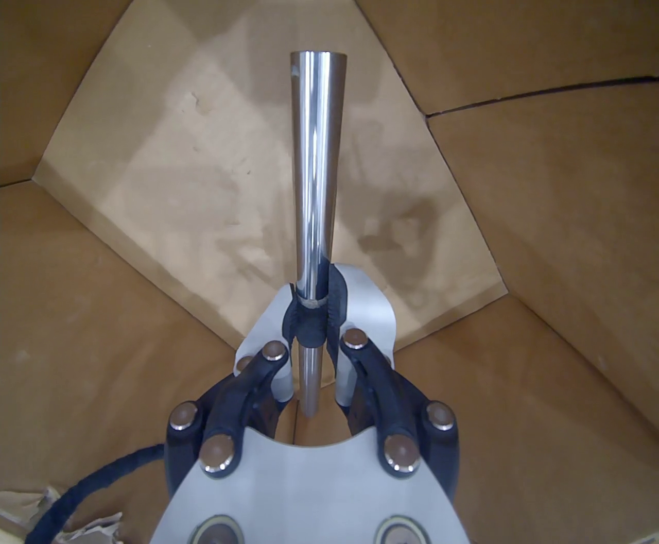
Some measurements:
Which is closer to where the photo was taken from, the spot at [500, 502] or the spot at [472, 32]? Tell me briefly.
It looks like the spot at [472, 32] is nearer.

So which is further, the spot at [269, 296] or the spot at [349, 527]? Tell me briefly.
Probably the spot at [269, 296].

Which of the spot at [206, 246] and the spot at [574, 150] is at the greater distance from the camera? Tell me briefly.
That's the spot at [206, 246].

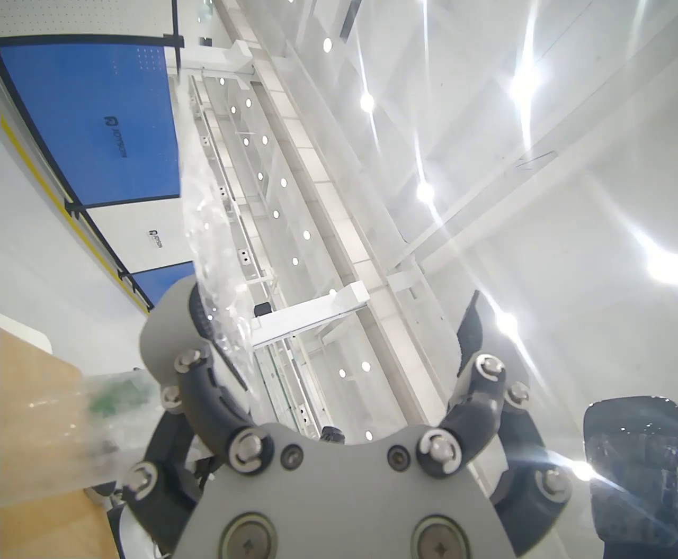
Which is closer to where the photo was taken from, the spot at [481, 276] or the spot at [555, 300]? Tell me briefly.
It looks like the spot at [555, 300] is nearer.

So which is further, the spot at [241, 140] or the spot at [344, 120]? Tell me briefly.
Probably the spot at [241, 140].

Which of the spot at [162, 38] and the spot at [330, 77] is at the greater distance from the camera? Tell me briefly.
That's the spot at [330, 77].

